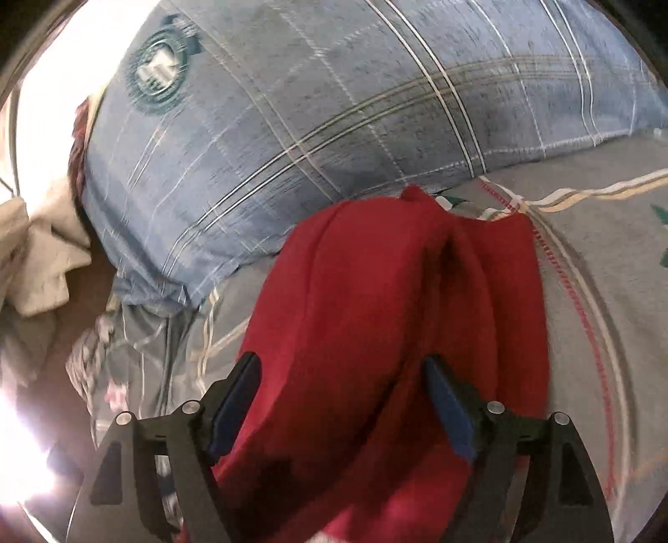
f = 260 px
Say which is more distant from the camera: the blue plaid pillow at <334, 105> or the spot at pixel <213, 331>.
the spot at pixel <213, 331>
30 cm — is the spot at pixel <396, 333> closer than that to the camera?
yep
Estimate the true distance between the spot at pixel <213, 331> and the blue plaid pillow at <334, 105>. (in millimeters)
347 mm
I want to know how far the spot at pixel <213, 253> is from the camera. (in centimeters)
36.9 cm
